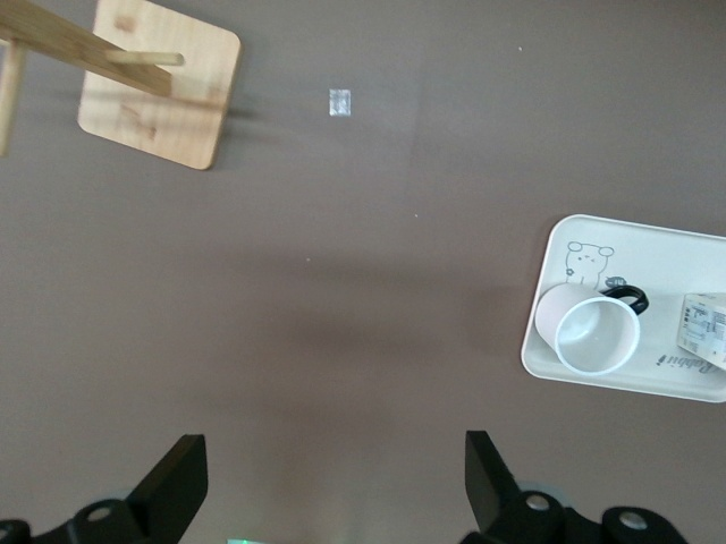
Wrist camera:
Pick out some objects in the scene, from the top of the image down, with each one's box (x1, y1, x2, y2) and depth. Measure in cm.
wooden mug rack: [0, 0, 243, 170]; 47.1 cm
white tray: [521, 215, 726, 402]; 55.6 cm
white mug: [534, 283, 649, 376]; 57.7 cm
white box: [677, 292, 726, 369]; 53.8 cm

